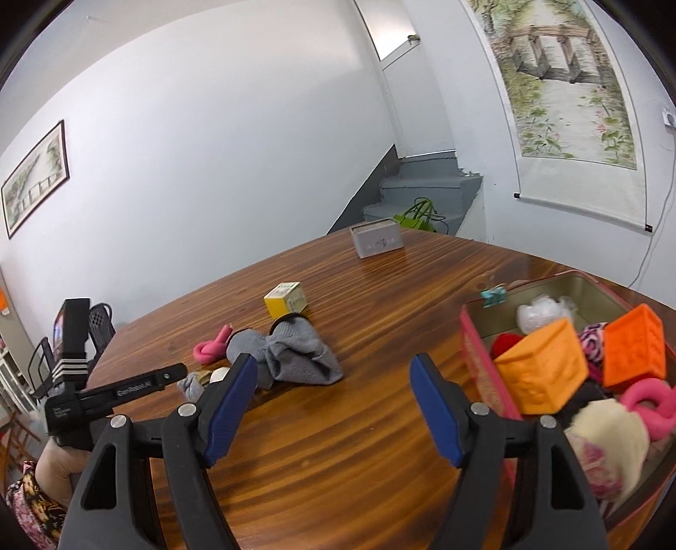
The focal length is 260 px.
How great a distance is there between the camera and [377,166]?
1.992 metres

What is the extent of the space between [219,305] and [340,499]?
0.522 metres

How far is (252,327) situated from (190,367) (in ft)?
0.425

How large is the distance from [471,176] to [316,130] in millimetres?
1179

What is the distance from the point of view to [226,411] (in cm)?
7.6

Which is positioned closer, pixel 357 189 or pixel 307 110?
pixel 307 110

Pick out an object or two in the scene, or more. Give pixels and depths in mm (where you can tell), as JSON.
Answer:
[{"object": "pink ring", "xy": [651, 406]}, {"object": "red tin", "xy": [477, 338], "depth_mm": 181}, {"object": "white box", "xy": [377, 241], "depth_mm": 566}]

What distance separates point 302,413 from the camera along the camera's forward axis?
24.0 centimetres

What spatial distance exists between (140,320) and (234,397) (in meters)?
0.812

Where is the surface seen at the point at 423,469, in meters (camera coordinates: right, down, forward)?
(0.069, 0.136, 0.152)

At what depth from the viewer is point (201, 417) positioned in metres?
0.069

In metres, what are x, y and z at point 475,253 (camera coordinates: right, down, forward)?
(0.278, -0.068, 0.444)

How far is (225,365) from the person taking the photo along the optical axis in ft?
1.142

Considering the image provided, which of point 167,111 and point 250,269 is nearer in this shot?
point 250,269

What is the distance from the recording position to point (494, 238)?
134.1cm

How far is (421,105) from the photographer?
1461 mm

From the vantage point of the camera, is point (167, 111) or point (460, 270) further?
point (167, 111)

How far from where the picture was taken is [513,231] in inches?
46.16
